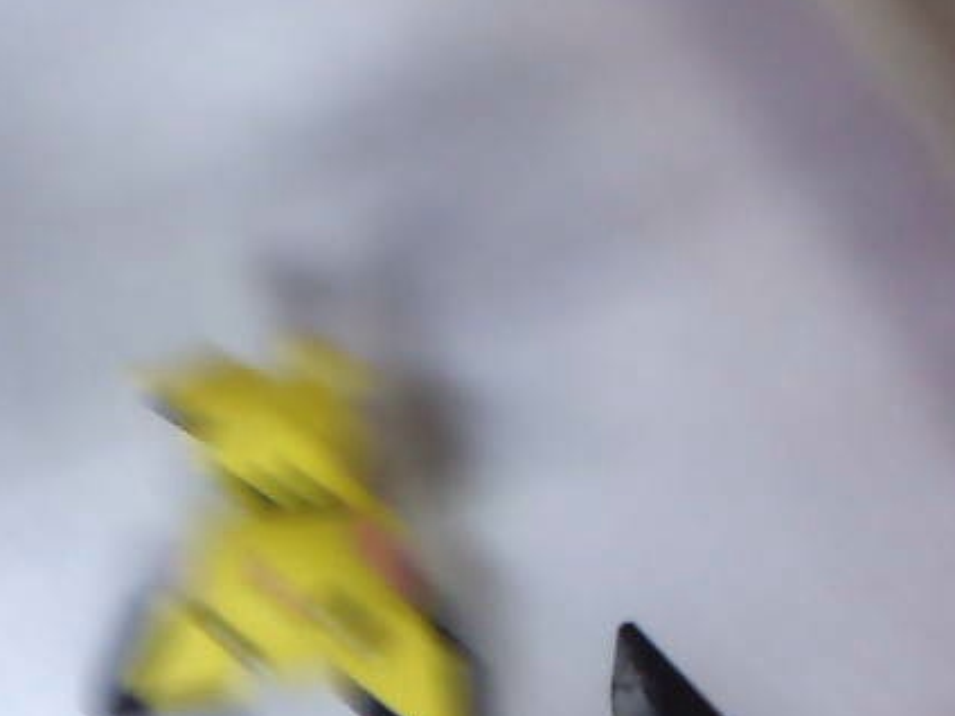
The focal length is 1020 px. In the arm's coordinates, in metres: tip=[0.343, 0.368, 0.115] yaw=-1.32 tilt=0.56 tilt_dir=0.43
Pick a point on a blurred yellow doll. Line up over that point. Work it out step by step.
Blurred yellow doll: at (305, 570)
Going straight down, the gripper lands at: (350, 489)
Gap right in the image ≈ -0.006 m
Gap up in the image ≈ -0.012 m
Image right, in the arm's axes = (cos(yaw), sin(yaw)) = (cos(-1.32), sin(-1.32)) = (0.248, -0.969)
Image up, in the arm's axes = (-sin(yaw), cos(yaw)) = (0.969, 0.248)
Move = gap right · image right + gap up · image up = -0.006 · (0.248, -0.969) + (-0.012) · (0.969, 0.248) = (-0.013, 0.003) m
New position = tip + move = (0.343, 0.368) + (-0.013, 0.003) = (0.330, 0.371) m
Length of the move = √((-0.013)² + 0.003²) = 0.013 m
Lined up before the move (within 0.02 m)? 0.013 < 0.02, so yes
